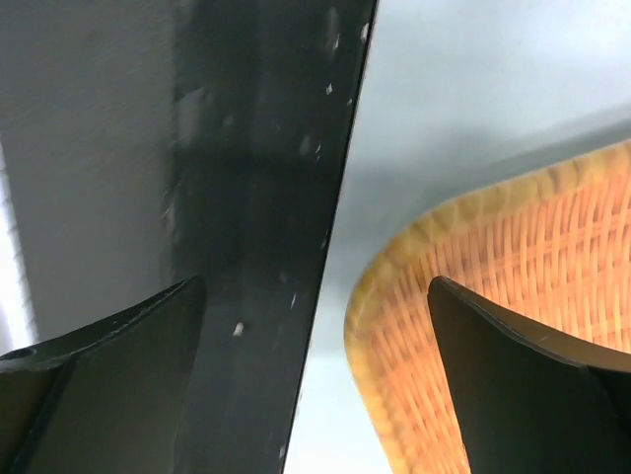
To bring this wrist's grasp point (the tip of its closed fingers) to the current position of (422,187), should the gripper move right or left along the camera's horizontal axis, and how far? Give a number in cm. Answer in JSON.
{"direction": "right", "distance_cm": 4.1}

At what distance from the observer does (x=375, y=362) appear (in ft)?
0.560

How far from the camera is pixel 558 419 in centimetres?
7.0

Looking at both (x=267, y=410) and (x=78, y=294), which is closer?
(x=78, y=294)

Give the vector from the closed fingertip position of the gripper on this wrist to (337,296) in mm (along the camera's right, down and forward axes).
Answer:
(9, 8, 20)

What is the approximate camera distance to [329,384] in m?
0.194

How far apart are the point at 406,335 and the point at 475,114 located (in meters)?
0.092

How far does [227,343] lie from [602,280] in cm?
16.4

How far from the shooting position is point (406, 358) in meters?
0.172

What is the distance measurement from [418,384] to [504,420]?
0.093 meters

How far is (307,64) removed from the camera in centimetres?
12.6

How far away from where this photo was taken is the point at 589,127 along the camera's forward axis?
0.143 metres

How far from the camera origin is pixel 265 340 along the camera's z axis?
17.7cm

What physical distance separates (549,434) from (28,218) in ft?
0.577

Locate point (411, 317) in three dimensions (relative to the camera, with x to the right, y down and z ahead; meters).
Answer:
(0.038, 0.033, 0.162)

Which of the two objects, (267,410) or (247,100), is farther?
(267,410)

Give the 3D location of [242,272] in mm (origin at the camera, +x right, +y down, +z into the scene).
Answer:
(-32, 13, 160)

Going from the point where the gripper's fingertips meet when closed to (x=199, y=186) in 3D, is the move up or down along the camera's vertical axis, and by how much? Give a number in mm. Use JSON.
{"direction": "up", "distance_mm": 37}

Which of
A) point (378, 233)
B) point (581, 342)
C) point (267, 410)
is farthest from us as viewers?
point (267, 410)

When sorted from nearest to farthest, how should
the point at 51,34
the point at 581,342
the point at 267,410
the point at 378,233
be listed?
the point at 581,342 → the point at 51,34 → the point at 378,233 → the point at 267,410

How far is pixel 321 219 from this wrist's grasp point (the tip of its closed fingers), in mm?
25

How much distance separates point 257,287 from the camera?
6.47 inches

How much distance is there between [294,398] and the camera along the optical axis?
0.648ft

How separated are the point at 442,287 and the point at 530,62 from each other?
8.4 cm

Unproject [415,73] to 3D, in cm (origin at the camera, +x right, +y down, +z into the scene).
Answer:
(3.3, -5.7, 13.1)

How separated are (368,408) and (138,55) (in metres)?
0.172

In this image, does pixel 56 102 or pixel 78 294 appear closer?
pixel 56 102
